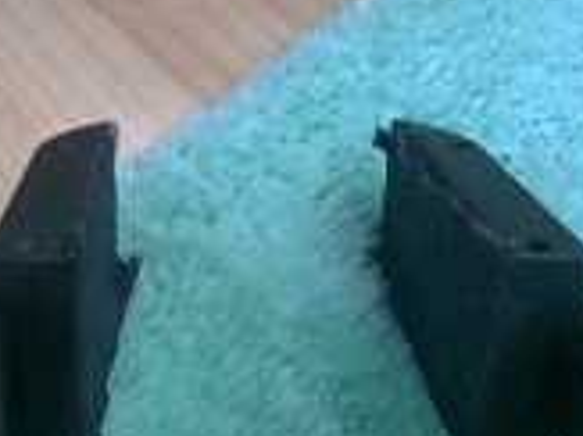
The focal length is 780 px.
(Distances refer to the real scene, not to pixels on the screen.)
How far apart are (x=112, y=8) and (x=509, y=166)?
7.5 centimetres

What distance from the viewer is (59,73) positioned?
0.129 m

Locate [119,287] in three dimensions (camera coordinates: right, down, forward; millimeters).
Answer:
(-20, 8, 92)

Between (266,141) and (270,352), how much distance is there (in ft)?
0.100

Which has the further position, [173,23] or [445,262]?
[173,23]

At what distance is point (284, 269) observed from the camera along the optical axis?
0.318ft

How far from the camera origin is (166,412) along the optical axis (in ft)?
0.288

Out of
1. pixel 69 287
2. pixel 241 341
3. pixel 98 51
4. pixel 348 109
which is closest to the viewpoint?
pixel 69 287

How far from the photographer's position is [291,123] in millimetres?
110

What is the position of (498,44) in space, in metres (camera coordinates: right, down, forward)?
(0.031, -0.027, 0.121)

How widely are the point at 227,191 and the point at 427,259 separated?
0.093 feet

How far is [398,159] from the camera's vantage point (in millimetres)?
93

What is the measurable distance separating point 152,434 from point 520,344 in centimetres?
4.0

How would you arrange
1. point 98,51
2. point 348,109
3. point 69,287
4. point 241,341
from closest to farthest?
point 69,287
point 241,341
point 348,109
point 98,51

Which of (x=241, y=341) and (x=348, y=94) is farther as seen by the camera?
(x=348, y=94)

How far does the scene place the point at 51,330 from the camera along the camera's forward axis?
70 mm

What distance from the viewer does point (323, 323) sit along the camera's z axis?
94 millimetres

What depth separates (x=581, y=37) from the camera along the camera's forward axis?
0.399 ft

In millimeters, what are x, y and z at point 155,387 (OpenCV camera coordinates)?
(-16, 19, 89)

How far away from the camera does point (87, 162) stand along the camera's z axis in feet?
0.280

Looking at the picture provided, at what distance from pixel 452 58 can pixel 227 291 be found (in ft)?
0.170

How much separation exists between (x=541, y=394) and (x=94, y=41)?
0.094 m
